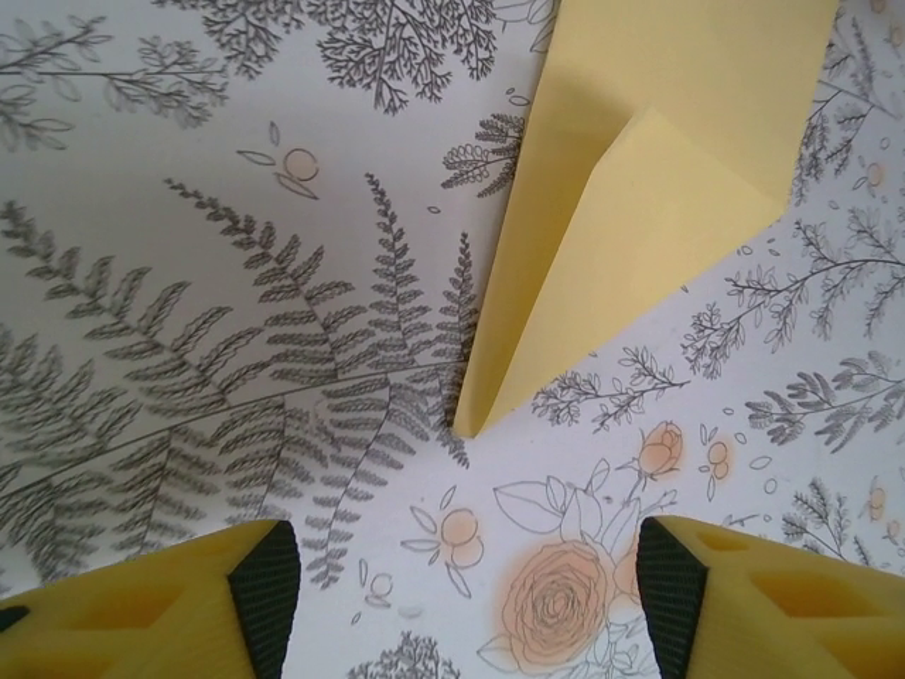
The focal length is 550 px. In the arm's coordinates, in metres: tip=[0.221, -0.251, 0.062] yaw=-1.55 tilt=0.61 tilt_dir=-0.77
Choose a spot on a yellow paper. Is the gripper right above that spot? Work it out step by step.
Yellow paper: pixel (711, 78)
Spot straight below the gripper: (379, 472)
Gap right in the image ≈ 0.103 m
Gap up in the image ≈ 0.111 m
Image right, in the arm's axes = (cos(yaw), sin(yaw)) = (cos(-1.55), sin(-1.55)) = (0.021, -1.000)
Image up, in the arm's axes = (-sin(yaw), cos(yaw)) = (1.000, 0.021)
Move = gap right × image right + gap up × image up = 0.103 × (0.021, -1.000) + 0.111 × (1.000, 0.021) = (0.113, -0.101) m
Target = tip + move = (0.221, -0.251) + (0.113, -0.101) = (0.334, -0.352) m
Length of the move = √(0.113² + (-0.101)²) = 0.152 m
Lined up (within 0.02 m)? 0.152 ≥ 0.02, so no
